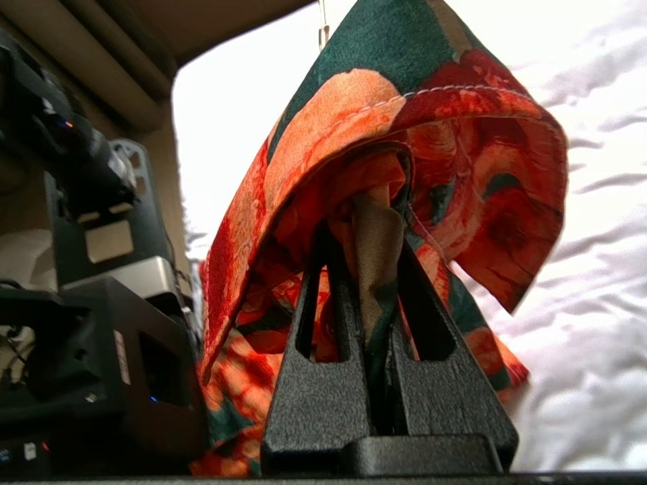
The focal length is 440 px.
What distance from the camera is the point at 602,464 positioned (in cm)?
41.2

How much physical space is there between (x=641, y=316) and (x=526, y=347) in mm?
121

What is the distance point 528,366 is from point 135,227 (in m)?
0.54

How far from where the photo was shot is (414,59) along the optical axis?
0.301 feet

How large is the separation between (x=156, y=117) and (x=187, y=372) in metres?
1.27

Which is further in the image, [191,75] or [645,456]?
[191,75]

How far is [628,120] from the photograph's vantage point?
53.0cm

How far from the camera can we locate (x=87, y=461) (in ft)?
1.00

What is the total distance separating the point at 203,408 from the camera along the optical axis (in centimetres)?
52.1

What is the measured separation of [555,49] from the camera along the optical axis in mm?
587

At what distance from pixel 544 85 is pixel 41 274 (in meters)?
1.46

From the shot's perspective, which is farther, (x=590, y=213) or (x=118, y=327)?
(x=590, y=213)

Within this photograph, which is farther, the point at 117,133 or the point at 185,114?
the point at 117,133

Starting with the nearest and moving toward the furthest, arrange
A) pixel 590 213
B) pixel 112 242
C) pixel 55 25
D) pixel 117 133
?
1. pixel 590 213
2. pixel 112 242
3. pixel 55 25
4. pixel 117 133

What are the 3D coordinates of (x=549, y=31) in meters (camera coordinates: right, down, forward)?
(0.314, -0.293, 0.598)

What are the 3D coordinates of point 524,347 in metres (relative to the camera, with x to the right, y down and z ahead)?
(0.217, 0.113, 0.468)

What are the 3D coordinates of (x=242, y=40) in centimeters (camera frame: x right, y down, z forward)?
(-13.2, -33.2, 71.3)

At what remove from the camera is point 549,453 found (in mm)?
424

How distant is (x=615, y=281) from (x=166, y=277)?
0.54 m

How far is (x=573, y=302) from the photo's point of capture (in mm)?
475

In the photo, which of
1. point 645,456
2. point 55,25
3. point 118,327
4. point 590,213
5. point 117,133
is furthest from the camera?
point 117,133

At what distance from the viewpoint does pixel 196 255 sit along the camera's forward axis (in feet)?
2.04

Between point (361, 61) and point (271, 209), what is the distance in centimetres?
4.0
